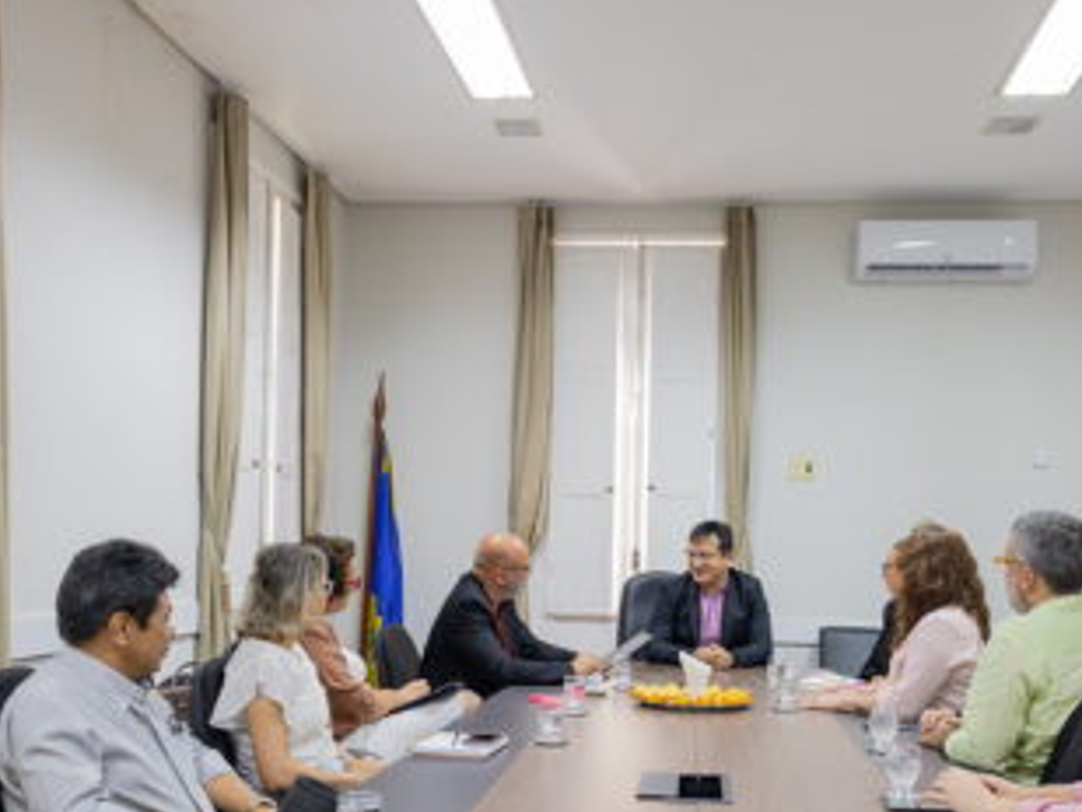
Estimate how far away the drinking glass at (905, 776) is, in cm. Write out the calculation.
Edges: (904, 742), (899, 804)
Real size ≈ 13.1 cm
Size in the image = √((904 - 899)² + (804 - 742)²) = 62 px
Focal length ≈ 1140 px
Distance = focal length · real size / size in the image = 1140 · 13.1 / 62 = 240.9 cm
